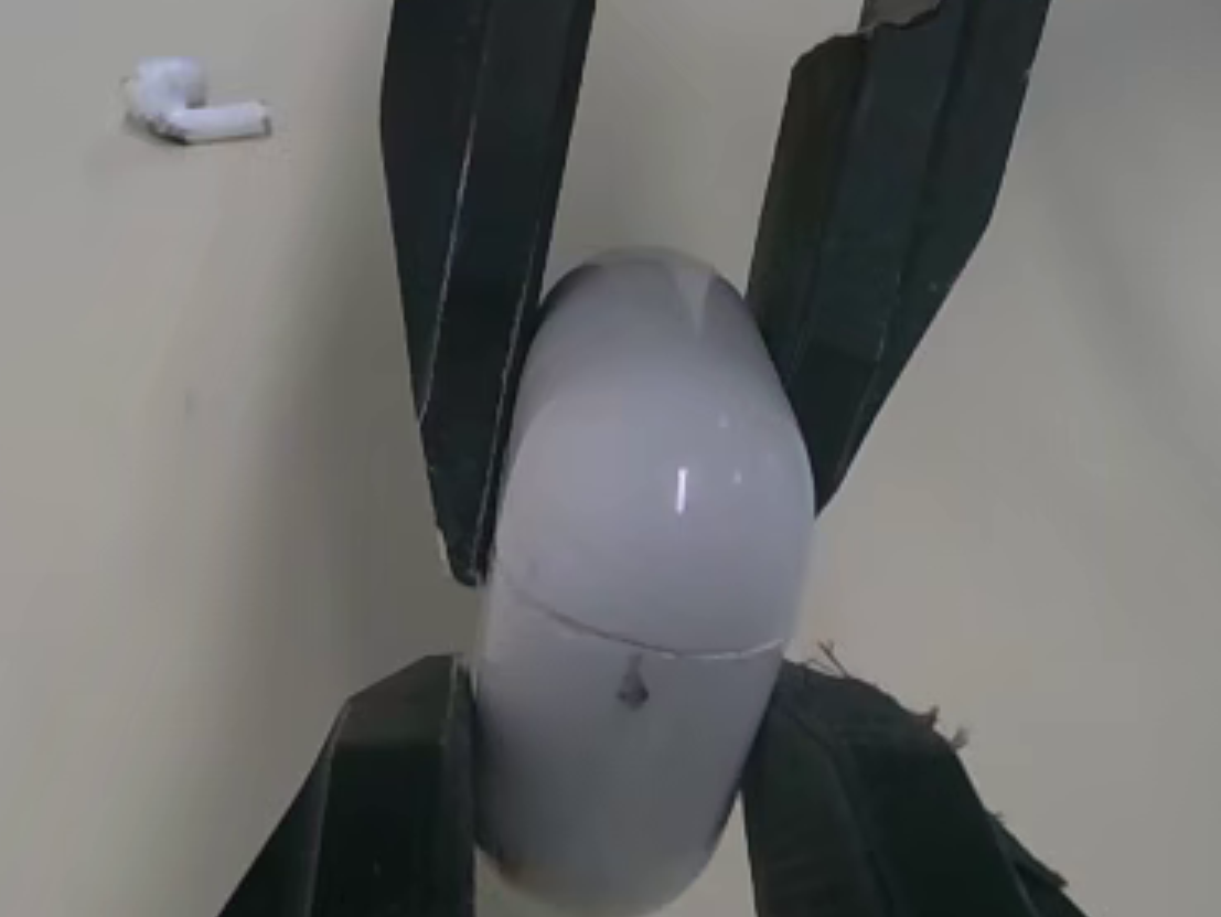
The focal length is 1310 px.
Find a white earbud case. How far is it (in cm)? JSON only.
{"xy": [643, 590], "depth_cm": 7.7}
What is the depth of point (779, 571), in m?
0.079
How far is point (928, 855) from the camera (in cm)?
6.9
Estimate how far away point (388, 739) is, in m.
0.081
